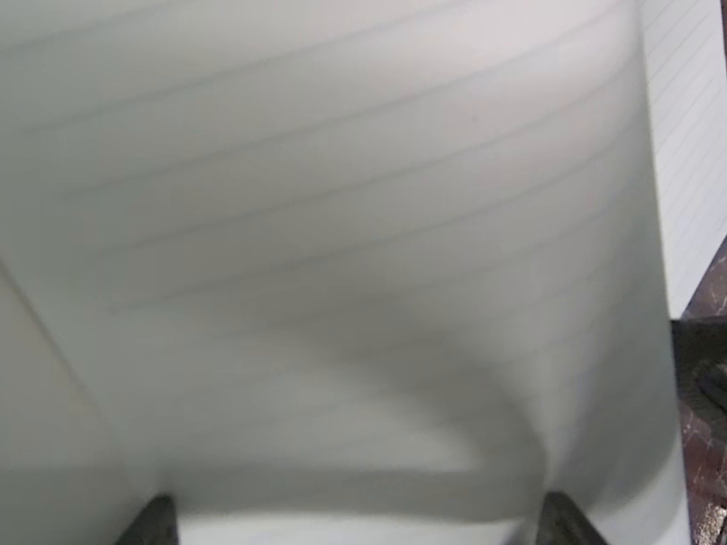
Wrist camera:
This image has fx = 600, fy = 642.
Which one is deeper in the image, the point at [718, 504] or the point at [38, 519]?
The point at [718, 504]
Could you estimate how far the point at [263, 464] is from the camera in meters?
Approx. 0.102 m
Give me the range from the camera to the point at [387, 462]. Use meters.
Approx. 0.107 m
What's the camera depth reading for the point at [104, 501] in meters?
Approx. 0.095 m
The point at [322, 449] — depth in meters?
Approx. 0.103 m
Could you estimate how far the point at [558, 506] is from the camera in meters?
Approx. 0.095 m
